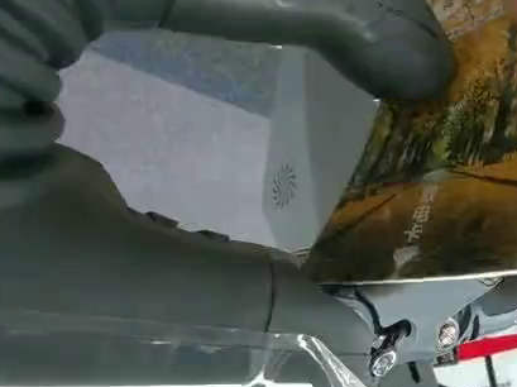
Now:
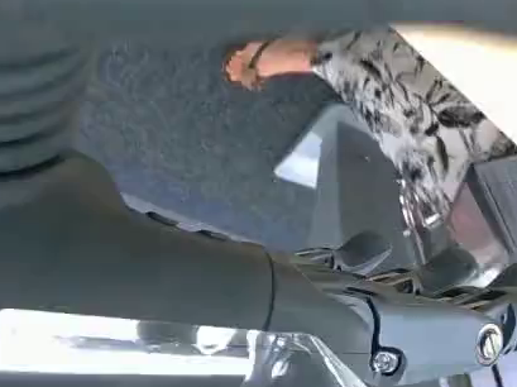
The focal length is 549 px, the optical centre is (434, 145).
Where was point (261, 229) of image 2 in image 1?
[228, 88]
